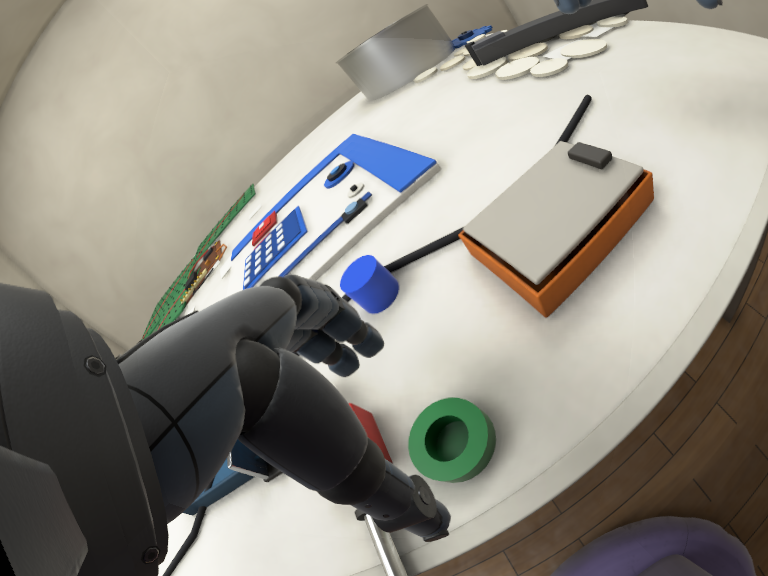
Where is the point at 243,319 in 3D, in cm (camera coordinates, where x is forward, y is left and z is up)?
(7.6, 3.6, -0.8)

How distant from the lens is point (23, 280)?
1.067 m

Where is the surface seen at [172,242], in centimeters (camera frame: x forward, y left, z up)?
(147.9, 116.7, 25.1)

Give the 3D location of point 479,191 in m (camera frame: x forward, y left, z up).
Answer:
(0.322, -0.103, 0.104)

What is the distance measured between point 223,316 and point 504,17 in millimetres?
2259

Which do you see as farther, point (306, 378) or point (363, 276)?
point (363, 276)

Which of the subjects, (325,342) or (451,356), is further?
(451,356)

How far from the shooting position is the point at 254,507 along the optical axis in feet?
0.806

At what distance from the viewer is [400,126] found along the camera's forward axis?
1.993ft

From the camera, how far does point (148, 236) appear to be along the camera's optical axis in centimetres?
140.5

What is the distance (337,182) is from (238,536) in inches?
22.22

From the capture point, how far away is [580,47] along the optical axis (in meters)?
0.371

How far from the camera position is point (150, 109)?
42.93 inches

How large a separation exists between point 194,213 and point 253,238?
1.071 meters

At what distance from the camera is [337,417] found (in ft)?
0.241

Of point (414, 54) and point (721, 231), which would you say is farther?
point (414, 54)

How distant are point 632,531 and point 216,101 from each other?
2.100 m

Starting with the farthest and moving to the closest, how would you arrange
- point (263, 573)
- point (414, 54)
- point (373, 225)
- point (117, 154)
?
point (117, 154) > point (414, 54) > point (373, 225) > point (263, 573)

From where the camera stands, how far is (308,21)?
1.141 m

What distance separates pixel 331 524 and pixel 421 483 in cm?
15.8

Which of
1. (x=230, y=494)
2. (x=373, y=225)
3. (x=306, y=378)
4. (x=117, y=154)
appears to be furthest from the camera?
(x=117, y=154)

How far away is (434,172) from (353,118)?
0.704m

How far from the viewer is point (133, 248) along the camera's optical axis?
4.583 feet
